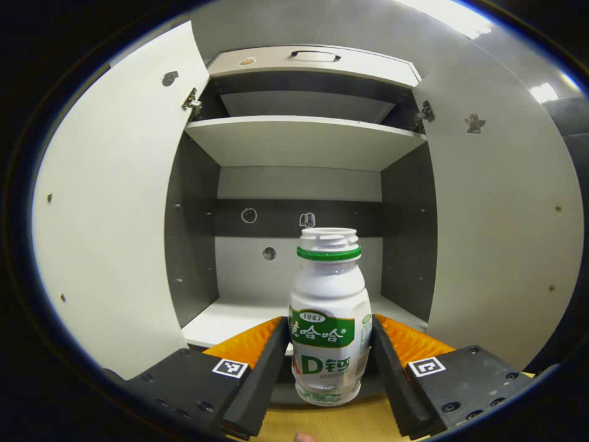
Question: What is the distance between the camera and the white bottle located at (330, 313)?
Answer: The white bottle located at (330, 313) sits 10.2 cm from the camera.

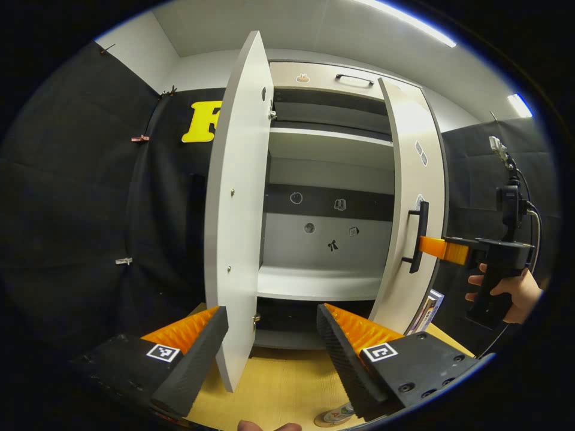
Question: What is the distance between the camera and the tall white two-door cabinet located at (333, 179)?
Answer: The tall white two-door cabinet located at (333, 179) sits 72.2 cm from the camera.

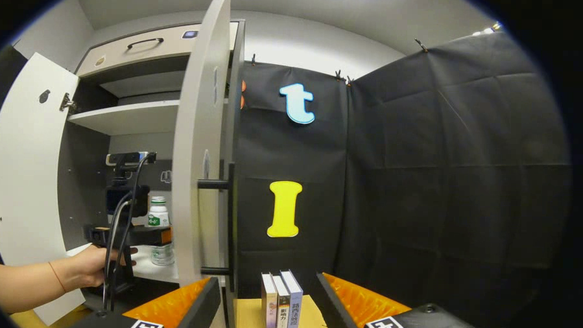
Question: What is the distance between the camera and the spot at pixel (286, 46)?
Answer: The spot at pixel (286, 46) sits 127.8 cm from the camera.

